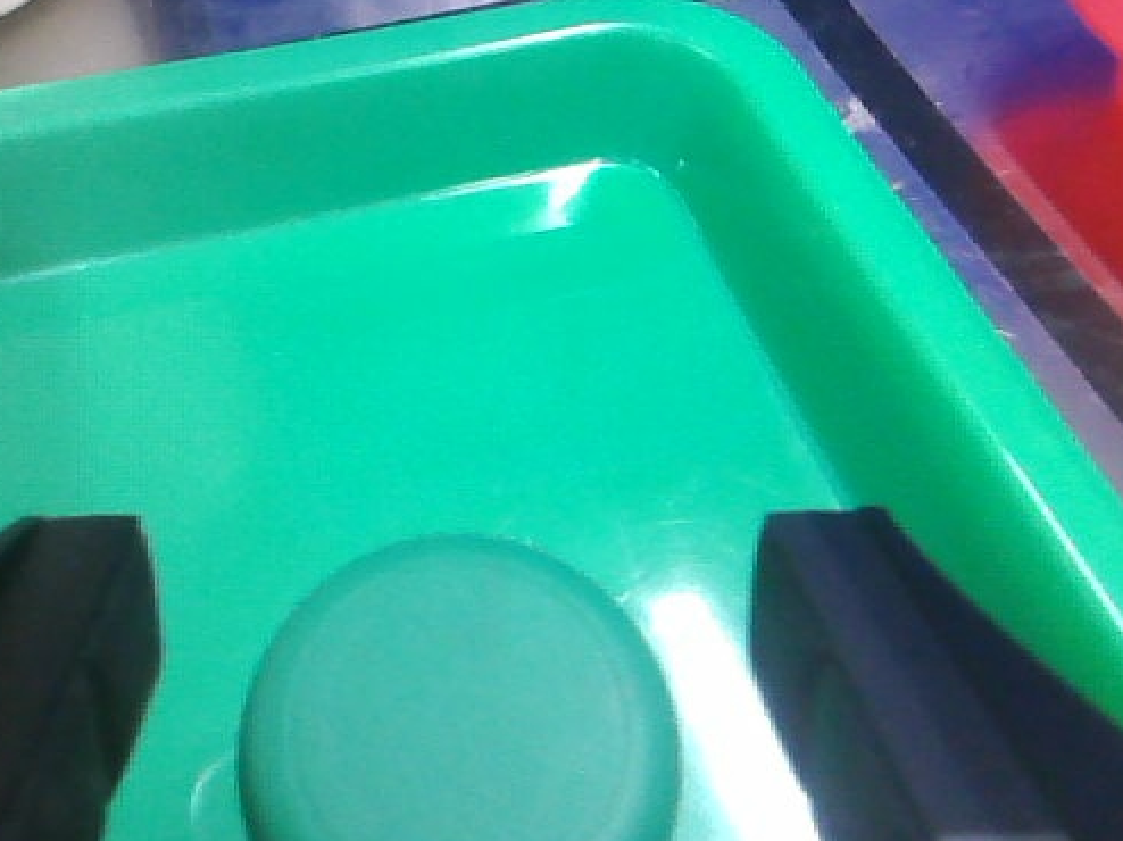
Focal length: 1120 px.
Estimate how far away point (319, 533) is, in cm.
19.2
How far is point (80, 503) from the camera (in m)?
0.197
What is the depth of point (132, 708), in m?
0.104
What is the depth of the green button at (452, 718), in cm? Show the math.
Real span ≈ 3.7 cm
Edges: (244, 718), (671, 718)
Span in the image = 671 - 244 = 427 px
Distance = focal length · real span / span in the image = 1120 · 3.7 / 427 = 9.7 cm
